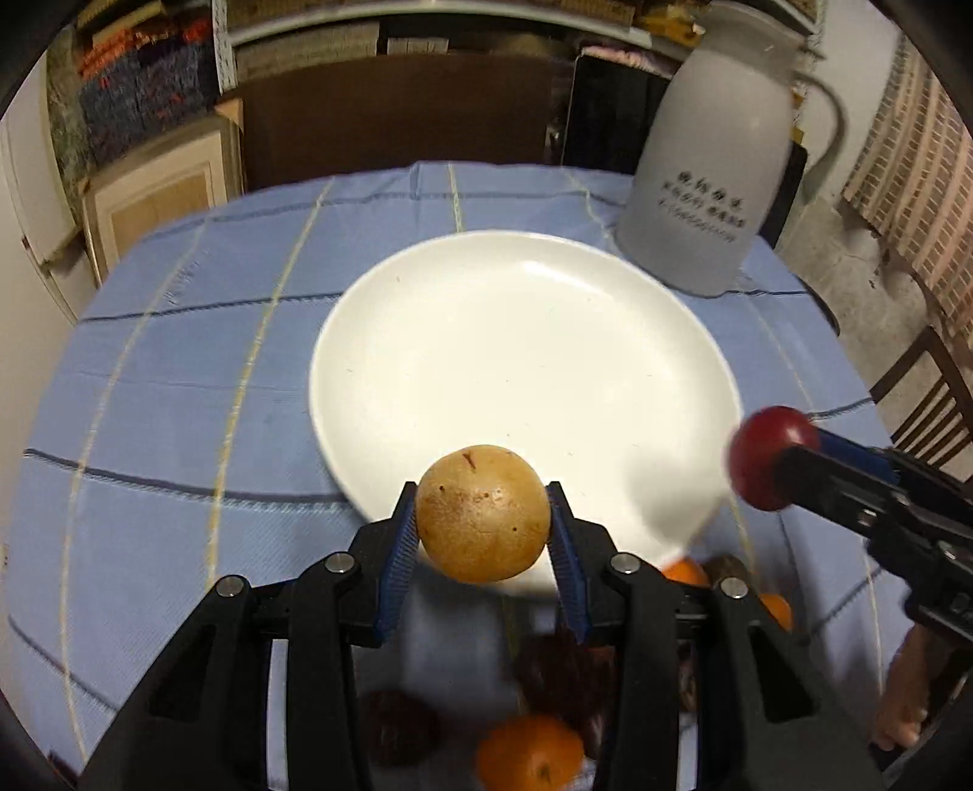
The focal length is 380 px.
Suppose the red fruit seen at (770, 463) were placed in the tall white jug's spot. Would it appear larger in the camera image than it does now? No
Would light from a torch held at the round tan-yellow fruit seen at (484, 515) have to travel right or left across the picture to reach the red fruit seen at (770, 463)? Right
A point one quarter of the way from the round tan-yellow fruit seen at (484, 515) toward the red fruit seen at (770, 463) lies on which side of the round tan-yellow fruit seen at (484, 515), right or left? Right
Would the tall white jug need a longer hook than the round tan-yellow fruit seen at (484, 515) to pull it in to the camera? Yes
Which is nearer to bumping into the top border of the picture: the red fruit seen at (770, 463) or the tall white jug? The tall white jug
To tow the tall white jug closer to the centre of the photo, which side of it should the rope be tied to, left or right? Left
